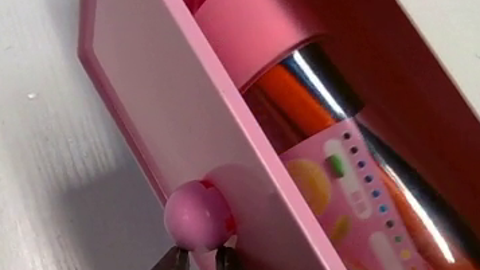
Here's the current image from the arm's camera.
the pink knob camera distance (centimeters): 13.2
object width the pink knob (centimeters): 1.7
